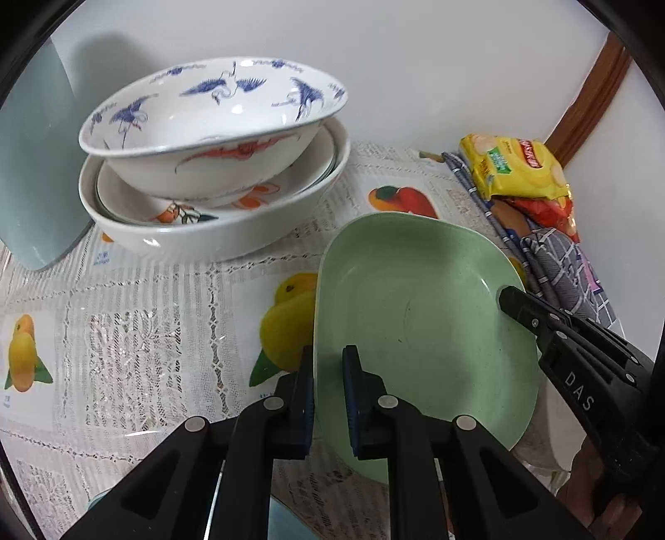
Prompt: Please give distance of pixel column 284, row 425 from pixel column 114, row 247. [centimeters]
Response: 18.9 centimeters.

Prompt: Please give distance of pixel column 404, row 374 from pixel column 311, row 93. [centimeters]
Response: 20.8 centimeters.

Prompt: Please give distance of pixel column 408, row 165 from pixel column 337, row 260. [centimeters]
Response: 23.3 centimeters.

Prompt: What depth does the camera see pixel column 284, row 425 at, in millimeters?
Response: 70 millimeters.

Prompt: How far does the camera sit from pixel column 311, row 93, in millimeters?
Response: 154 millimeters.

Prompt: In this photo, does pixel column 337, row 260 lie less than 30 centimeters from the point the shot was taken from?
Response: Yep.

